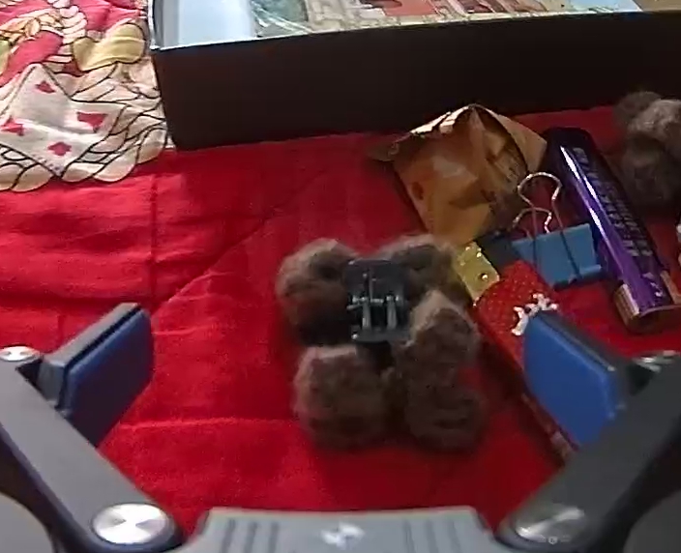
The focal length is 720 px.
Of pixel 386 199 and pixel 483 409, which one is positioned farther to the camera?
pixel 386 199

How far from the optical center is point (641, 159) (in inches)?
8.17

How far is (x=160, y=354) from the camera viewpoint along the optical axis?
0.613ft

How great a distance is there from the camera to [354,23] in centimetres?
28.2

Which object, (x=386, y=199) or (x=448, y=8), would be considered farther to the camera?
(x=448, y=8)

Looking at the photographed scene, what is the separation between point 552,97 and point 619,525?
20.9 centimetres

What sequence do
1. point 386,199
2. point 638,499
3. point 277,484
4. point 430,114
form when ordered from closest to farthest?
1. point 638,499
2. point 277,484
3. point 386,199
4. point 430,114

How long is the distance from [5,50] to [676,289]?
10.99 inches

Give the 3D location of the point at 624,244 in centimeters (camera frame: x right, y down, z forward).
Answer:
(8.3, -0.7, 20.0)

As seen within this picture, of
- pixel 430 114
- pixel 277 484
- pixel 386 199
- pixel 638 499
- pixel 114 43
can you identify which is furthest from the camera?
pixel 114 43

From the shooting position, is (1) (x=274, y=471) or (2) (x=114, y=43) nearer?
(1) (x=274, y=471)

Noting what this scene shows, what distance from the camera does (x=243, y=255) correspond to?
210 mm

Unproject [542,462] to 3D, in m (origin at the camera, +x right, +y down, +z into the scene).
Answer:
(0.048, 0.047, 0.167)

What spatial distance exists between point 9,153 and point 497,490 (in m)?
0.19

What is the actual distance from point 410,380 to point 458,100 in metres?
0.12

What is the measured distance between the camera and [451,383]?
6.31 inches

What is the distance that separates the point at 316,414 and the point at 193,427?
0.03 meters

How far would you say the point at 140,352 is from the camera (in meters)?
0.14

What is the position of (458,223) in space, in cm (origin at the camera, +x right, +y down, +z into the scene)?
(3.4, -1.5, 20.3)

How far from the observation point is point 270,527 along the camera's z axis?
66mm

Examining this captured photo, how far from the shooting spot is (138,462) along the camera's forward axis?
16.5 centimetres

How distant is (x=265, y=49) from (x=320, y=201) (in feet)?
0.17

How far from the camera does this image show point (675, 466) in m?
0.08
